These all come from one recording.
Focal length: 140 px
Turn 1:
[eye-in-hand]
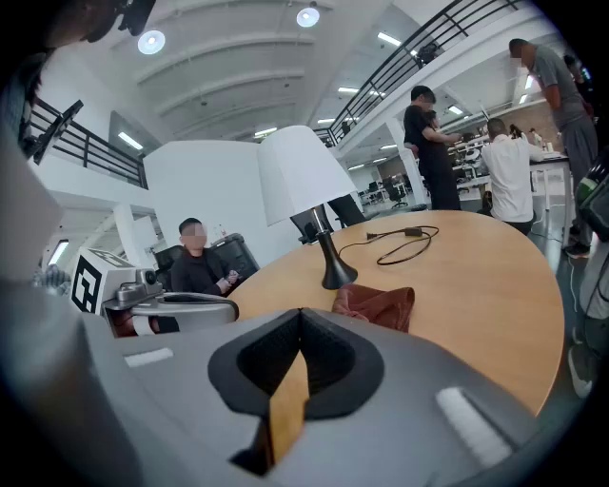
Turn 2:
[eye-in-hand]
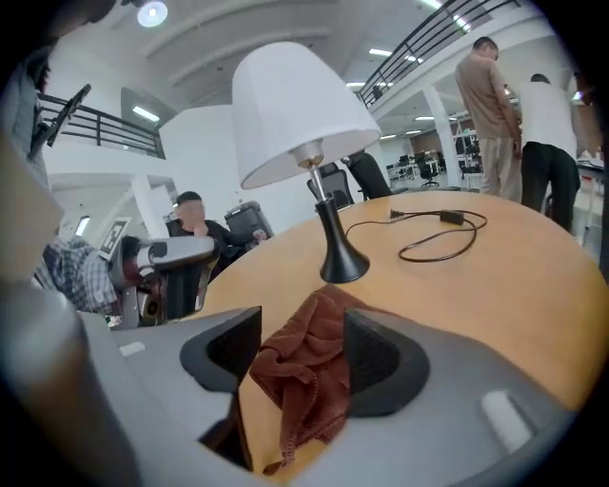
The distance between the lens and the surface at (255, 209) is 2.10 metres.
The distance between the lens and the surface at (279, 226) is 2.57 metres.
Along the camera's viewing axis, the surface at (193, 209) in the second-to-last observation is 2.12 metres out.
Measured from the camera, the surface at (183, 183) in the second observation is 1.95 metres away.
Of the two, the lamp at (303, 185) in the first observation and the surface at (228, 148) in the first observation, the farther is the surface at (228, 148) in the first observation.
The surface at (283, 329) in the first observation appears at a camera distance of 0.08 metres.
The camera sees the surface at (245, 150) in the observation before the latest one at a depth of 2.57 metres.
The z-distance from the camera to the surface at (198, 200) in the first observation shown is 2.16 metres.
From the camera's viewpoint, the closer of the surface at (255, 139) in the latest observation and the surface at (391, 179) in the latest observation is the surface at (255, 139) in the latest observation.
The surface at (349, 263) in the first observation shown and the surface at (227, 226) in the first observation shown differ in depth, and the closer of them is the surface at (349, 263) in the first observation shown.
